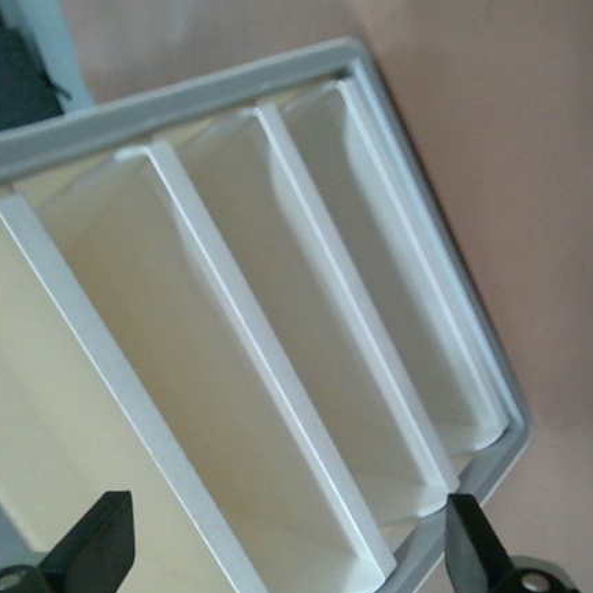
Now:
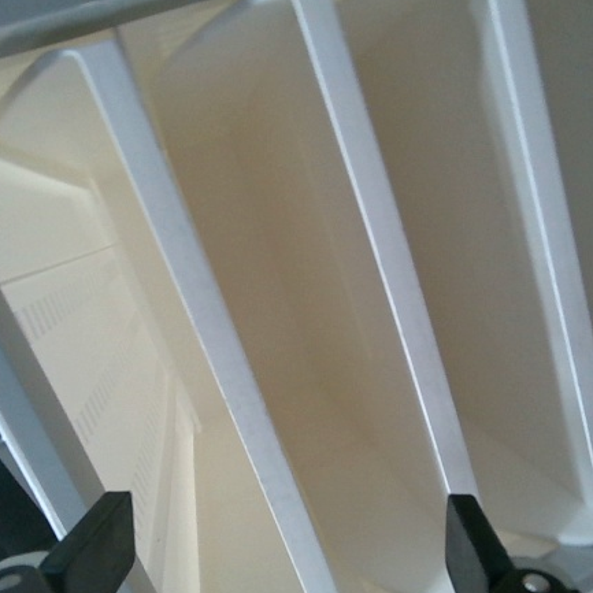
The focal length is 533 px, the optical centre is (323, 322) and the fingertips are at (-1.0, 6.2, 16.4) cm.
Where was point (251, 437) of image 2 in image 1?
[178, 481]
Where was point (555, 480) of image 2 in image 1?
[404, 479]
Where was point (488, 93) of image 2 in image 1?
[280, 199]
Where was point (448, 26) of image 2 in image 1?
[243, 159]
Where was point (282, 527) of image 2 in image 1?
[218, 555]
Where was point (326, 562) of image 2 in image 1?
[261, 580]
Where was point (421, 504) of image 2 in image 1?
[313, 539]
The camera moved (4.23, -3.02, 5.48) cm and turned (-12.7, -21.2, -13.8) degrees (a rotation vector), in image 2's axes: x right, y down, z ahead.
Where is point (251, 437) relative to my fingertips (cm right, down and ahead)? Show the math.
Match in image 1: (178, 481)
Lens distortion: small
With the camera's turn undone = (178, 481) rotated by (12.7, 21.2, 13.8) degrees = (362, 342)
Parallax in x = 362 - 251 = 111 px
Pixels from centre = 362 - 323 = 39 px
Depth = (focal length · move right - pixels from centre · move ahead) / parallax = (533 · 4.23 - 39 · 5.48) / 111 = (2254.59 - 213.72) / 111 = 2040.87 / 111 = 18.4 cm
Right of the camera = (x - centre x) · depth / focal length = (251 - 323) · 18.4 / 533 = -2.5 cm
Down from the camera = (y - centre y) · depth / focal length = (437 - 322) · 18.4 / 533 = 4.0 cm
Offset = (right, down, depth) - fingertips = (-2.5, 4.0, 18.4) - (-1.0, 6.2, 16.4) = (-1.5, -2.2, 2.0) cm
Would the fingertips close on that exact spot? no
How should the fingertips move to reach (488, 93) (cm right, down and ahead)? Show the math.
Match in image 1: (280, 199)
Lens distortion: small
With the camera's turn undone = (280, 199) rotated by (12.7, 21.2, 13.8) degrees = (537, 73)
Parallax in x = 537 - 488 = 49 px
Pixels from centre = 537 - 323 = 214 px
Depth = (focal length · move right - pixels from centre · move ahead) / parallax = (533 · 4.23 - 214 · 5.48) / 49 = (2254.59 - 1172.72) / 49 = 1081.87 / 49 = 22.1 cm
Right of the camera = (x - centre x) · depth / focal length = (488 - 323) · 22.1 / 533 = 6.8 cm
Down from the camera = (y - centre y) · depth / focal length = (93 - 322) · 22.1 / 533 = -9.5 cm
Offset = (right, down, depth) - fingertips = (6.8, -9.5, 22.1) - (-1.0, 6.2, 16.4) = (7.8, -15.7, 5.7) cm
Would the fingertips close on that exact spot? no
